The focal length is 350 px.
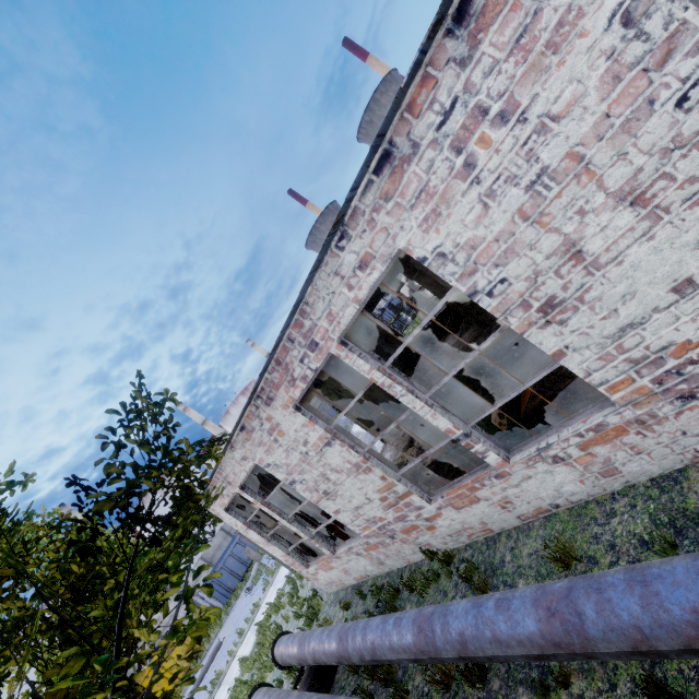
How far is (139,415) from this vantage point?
4.60m

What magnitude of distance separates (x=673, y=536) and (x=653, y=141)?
4.01 metres

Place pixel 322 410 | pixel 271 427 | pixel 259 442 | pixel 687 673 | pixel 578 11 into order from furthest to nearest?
1. pixel 322 410
2. pixel 259 442
3. pixel 271 427
4. pixel 687 673
5. pixel 578 11

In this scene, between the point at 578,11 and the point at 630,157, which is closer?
the point at 578,11

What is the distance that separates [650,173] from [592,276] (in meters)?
0.93

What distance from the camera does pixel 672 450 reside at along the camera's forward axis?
412cm

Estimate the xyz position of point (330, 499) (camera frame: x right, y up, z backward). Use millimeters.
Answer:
(-427, -3354, -7805)

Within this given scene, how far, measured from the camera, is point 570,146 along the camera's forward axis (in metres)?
2.96

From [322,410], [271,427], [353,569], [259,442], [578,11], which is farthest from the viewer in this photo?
[322,410]

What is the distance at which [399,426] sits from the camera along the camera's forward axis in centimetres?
1548

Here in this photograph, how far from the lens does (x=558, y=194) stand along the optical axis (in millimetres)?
3174

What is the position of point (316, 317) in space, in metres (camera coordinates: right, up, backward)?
(-0.48, 0.46, -5.04)

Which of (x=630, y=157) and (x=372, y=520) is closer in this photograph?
(x=630, y=157)

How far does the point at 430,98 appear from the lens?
313 centimetres

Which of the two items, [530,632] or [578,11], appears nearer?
[578,11]

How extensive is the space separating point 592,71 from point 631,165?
2.61ft

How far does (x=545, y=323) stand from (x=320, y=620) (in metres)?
11.0

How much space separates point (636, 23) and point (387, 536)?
8448 mm

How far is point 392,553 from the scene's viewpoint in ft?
26.6

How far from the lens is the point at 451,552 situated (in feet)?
22.3

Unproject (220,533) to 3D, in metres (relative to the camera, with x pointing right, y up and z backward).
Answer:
(-12.66, -18.00, -34.19)

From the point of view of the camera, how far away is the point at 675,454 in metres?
4.14

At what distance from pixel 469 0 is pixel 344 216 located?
203cm
